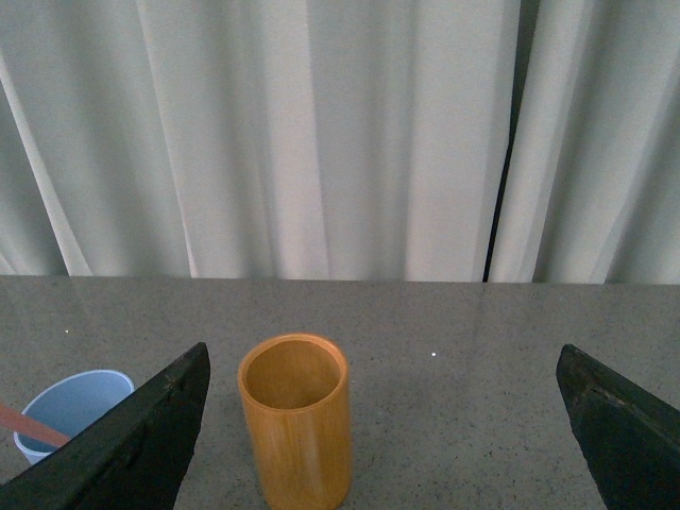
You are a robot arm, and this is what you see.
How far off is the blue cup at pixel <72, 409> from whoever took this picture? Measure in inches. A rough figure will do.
13

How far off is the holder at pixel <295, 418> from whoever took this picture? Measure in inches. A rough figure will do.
11

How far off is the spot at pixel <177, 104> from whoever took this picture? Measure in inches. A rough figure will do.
20

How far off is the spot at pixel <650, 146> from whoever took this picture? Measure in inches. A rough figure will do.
21

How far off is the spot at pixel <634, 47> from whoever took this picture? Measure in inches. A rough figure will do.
19

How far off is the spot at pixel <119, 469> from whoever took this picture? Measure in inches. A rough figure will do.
3

